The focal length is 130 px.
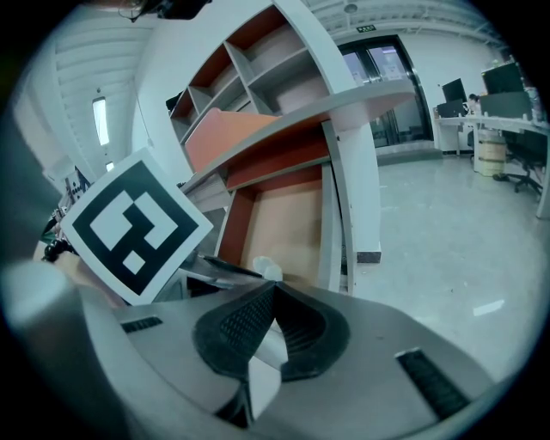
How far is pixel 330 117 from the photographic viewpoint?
0.363 feet

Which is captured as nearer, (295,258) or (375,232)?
(295,258)

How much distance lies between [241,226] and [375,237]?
2.218ft

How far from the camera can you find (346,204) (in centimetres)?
16.1

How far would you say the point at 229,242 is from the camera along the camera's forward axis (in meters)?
0.235

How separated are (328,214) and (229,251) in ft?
0.633

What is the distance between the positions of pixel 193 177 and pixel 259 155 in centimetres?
13.5

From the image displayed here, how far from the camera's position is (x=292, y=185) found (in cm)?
25.2

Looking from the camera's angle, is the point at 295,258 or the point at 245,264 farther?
the point at 245,264

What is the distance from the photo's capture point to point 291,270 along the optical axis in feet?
0.618

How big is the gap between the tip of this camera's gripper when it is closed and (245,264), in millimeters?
155

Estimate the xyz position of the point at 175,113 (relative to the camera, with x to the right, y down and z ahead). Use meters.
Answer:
(-0.670, -0.670, 0.574)

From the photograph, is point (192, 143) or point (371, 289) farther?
point (371, 289)

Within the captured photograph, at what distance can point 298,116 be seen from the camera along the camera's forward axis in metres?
0.097

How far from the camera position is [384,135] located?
189.8 cm

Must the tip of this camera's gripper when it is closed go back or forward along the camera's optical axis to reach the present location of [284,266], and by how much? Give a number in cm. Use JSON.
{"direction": "forward", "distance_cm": 9.0}

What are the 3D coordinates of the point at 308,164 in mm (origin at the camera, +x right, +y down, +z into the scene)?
(42, -68, 161)

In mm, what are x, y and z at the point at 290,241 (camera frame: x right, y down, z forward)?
(21, 44, 208)

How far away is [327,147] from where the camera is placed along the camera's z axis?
141 mm

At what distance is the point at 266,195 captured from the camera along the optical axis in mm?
283

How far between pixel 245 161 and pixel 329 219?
7.24 inches

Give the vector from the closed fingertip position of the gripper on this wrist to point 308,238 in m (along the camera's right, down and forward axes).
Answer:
(0.054, -0.018, 0.086)

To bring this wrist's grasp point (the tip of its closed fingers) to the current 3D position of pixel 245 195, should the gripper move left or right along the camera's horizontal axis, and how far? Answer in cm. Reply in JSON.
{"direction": "left", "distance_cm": 6.4}

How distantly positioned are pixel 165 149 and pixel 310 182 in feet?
4.220

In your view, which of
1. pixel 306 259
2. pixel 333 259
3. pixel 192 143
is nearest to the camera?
pixel 333 259

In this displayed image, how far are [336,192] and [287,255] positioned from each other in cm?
12.2

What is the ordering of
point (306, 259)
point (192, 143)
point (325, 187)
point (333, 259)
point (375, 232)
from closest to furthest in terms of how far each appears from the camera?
point (333, 259) < point (325, 187) < point (306, 259) < point (192, 143) < point (375, 232)
